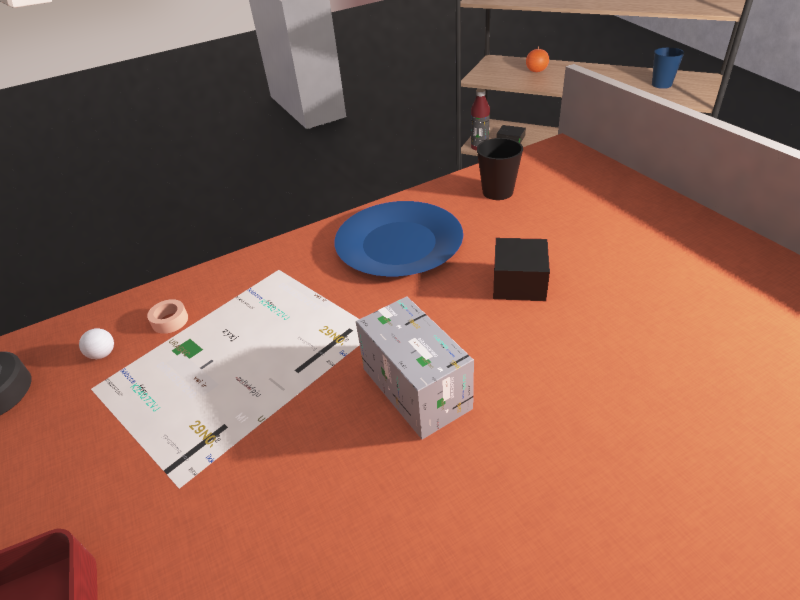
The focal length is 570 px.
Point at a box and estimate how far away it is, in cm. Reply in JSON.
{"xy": [521, 269], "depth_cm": 73.4}
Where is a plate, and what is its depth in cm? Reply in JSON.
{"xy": [398, 238], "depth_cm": 88.9}
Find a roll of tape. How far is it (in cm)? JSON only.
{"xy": [168, 322], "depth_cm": 76.0}
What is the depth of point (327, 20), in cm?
287.7
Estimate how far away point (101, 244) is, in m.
2.441
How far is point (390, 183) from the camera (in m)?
2.643
